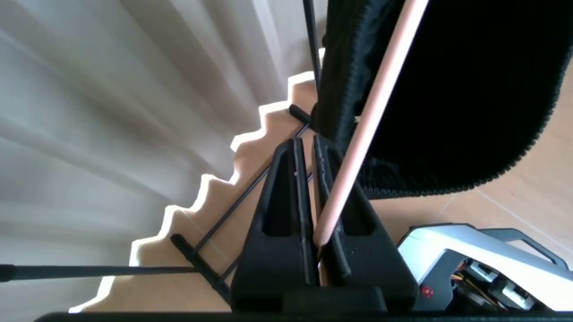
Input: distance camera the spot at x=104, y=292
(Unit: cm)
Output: 131.8 cm or so.
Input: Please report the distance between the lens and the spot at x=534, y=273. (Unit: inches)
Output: The camera is 27.8 in from the spot at x=534, y=273.
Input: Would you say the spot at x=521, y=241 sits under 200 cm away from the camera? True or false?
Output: True.
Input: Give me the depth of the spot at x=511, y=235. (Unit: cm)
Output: Approximately 78.0 cm.
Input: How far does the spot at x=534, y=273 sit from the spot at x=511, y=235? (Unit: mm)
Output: It comes to 105 mm.
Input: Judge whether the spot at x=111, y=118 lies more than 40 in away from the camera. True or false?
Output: False.
